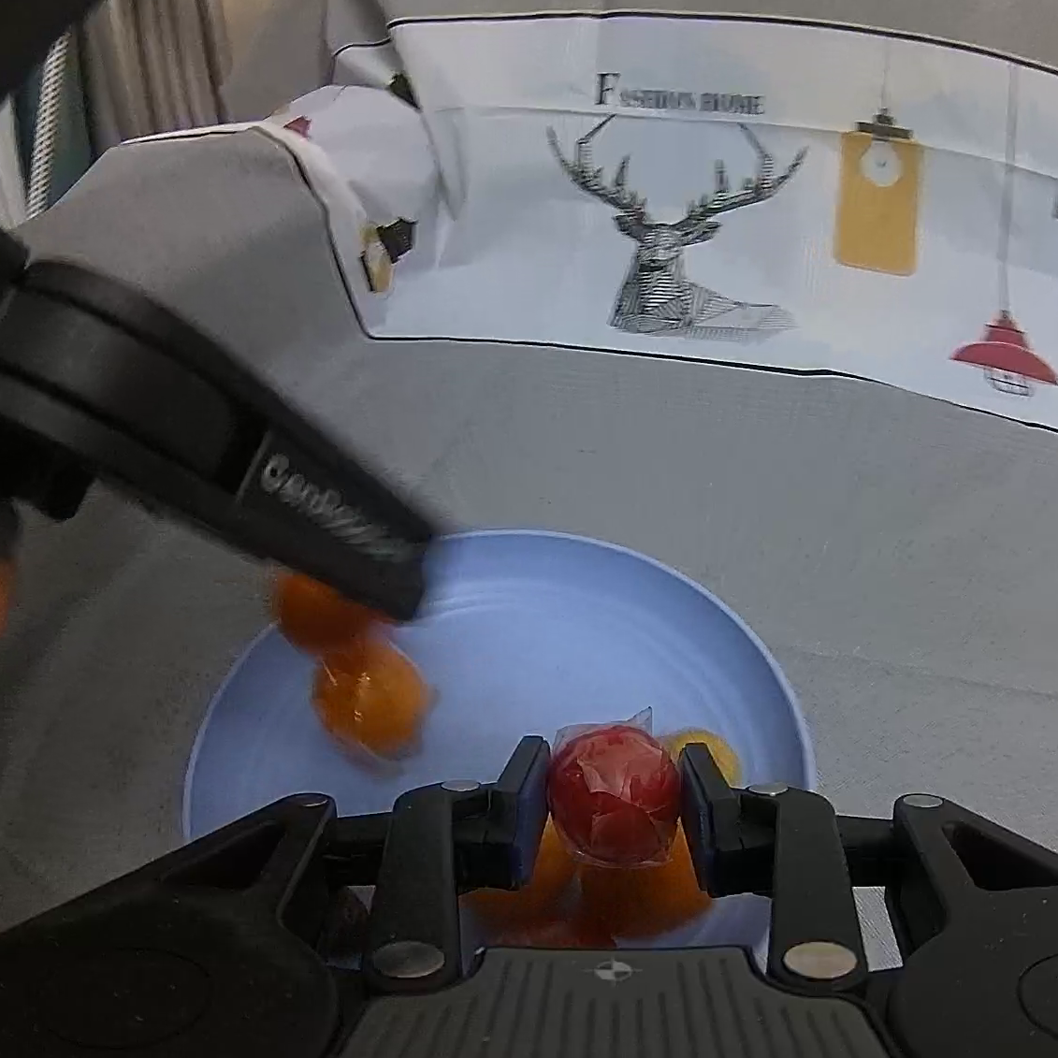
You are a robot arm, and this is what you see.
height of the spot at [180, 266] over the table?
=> 4.6 inches.
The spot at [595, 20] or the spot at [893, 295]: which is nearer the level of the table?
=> The spot at [893, 295].
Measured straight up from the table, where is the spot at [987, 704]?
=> 0.0 inches.
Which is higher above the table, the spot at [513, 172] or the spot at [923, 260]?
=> The spot at [513, 172].
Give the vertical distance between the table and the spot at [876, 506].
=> 0.0 inches.
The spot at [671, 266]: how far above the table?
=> 1.0 inches.
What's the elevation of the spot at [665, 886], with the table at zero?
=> 1.2 inches.
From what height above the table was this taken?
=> 8.0 inches.
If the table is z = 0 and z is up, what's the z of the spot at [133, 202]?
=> 6.2 inches.
